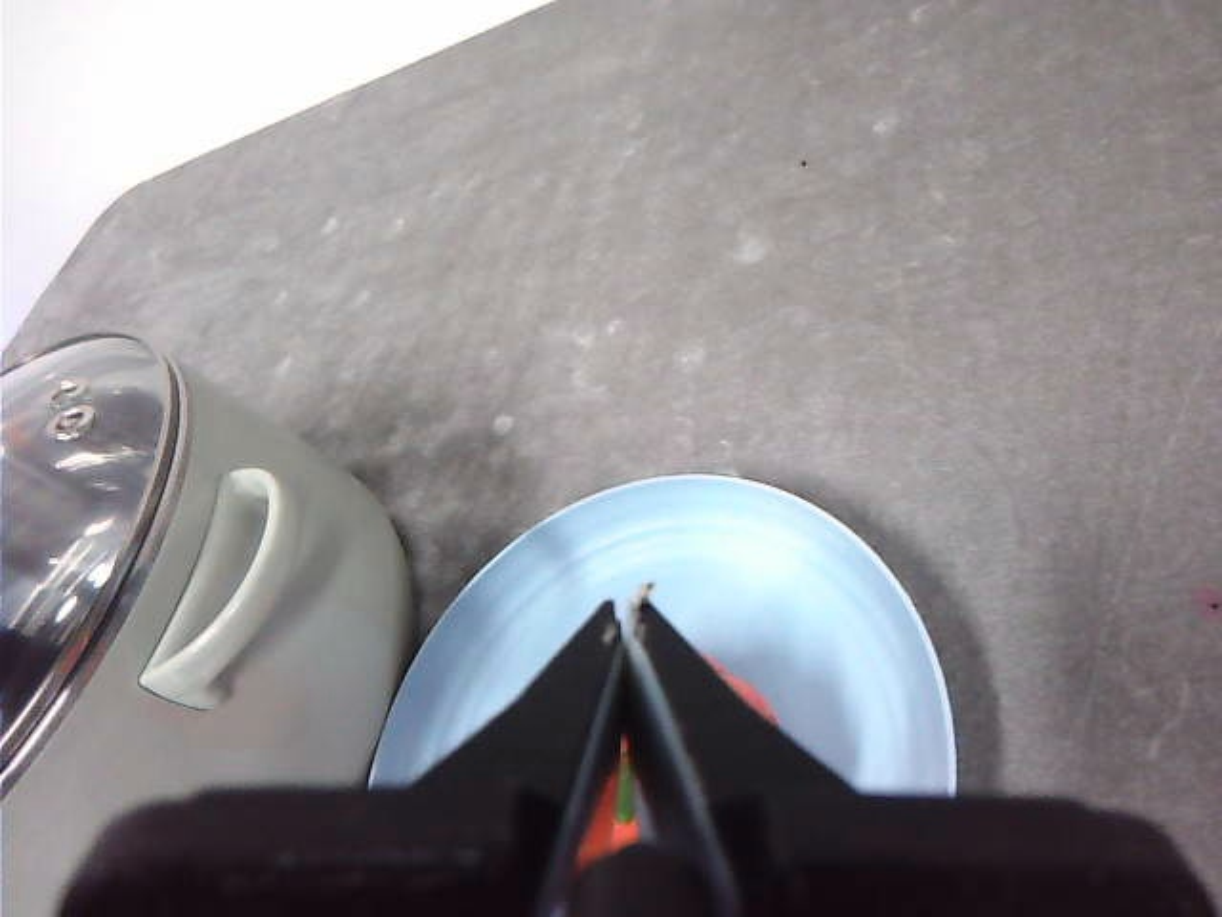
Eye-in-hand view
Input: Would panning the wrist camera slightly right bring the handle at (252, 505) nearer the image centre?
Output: No
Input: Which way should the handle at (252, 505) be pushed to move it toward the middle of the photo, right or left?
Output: Right
